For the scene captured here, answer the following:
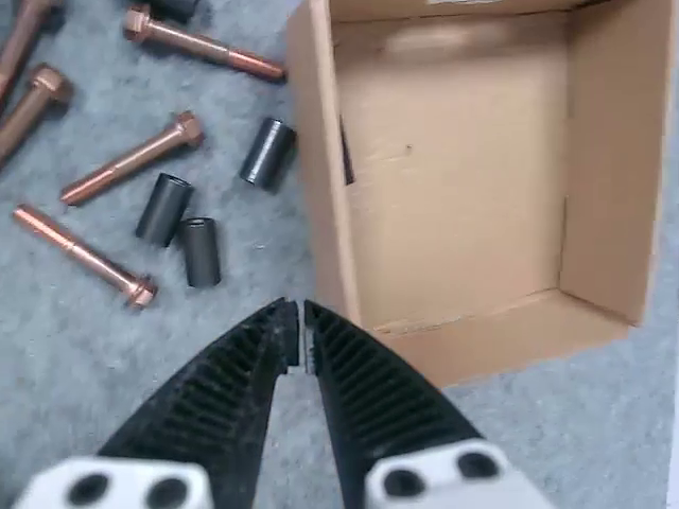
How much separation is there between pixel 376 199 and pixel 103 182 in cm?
14.7

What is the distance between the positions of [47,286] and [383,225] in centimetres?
18.6

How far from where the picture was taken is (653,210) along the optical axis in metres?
0.272

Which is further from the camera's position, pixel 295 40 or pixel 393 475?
pixel 295 40

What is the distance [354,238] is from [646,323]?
0.874ft

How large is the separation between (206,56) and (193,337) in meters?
0.151

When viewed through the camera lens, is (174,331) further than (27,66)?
Yes

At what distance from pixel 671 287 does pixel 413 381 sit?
37.9cm

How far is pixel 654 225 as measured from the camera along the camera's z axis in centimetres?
27.4

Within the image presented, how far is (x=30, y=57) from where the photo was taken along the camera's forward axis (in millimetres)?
219

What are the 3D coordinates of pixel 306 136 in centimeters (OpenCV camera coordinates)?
(-1.3, -5.6, 24.1)

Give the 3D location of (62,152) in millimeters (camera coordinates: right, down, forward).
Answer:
(-130, -46, 233)

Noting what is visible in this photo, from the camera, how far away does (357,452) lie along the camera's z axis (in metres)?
0.087

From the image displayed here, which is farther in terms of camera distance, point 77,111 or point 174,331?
point 174,331

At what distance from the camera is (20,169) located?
0.229m

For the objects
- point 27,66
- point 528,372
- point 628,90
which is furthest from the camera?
point 528,372

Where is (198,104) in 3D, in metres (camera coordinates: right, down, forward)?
(-0.067, -0.073, 0.245)

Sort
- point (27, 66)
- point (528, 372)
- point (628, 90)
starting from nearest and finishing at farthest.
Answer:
point (27, 66) < point (628, 90) < point (528, 372)

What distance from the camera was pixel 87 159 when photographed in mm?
237

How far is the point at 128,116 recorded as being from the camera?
237mm

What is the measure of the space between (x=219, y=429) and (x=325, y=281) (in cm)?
17.2

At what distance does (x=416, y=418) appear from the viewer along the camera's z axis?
3.66 inches

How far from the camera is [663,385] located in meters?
0.413
